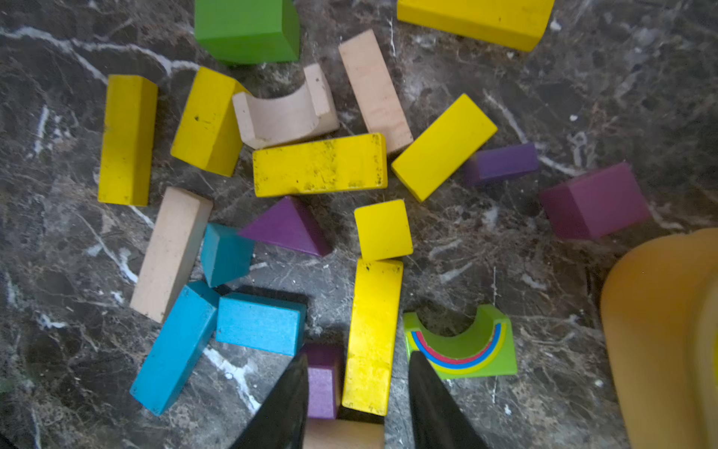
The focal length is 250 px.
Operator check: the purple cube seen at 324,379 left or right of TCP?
left

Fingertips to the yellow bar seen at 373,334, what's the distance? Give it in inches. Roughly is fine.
around 3 in

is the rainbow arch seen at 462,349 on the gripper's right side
yes

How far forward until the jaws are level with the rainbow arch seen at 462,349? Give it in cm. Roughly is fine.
around 4 cm

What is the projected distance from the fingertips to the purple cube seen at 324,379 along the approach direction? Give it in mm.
around 33 mm

